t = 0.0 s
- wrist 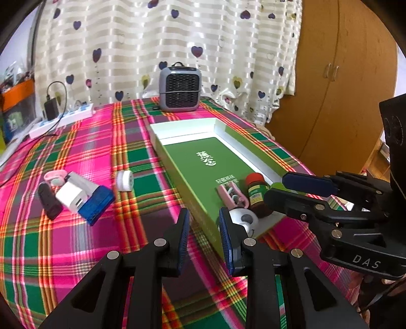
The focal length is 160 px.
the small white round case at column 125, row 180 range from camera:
6.9 in
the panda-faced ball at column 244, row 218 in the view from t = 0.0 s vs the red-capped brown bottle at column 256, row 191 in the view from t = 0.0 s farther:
the red-capped brown bottle
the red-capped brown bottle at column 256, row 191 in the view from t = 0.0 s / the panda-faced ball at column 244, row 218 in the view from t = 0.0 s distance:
1.6 in
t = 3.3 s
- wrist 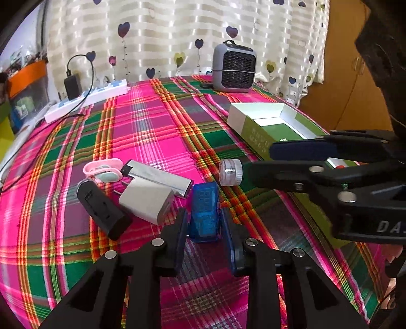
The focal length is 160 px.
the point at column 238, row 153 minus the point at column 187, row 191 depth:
2.2 in
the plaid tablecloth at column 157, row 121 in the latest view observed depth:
9.3 in
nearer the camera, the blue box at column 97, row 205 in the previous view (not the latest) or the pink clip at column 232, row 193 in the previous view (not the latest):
the blue box
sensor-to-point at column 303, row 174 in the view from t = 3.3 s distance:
2.9 in
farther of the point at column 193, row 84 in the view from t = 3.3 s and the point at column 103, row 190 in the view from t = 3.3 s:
the point at column 193, row 84 in the view from t = 3.3 s
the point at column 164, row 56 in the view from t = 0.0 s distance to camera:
20.8 in
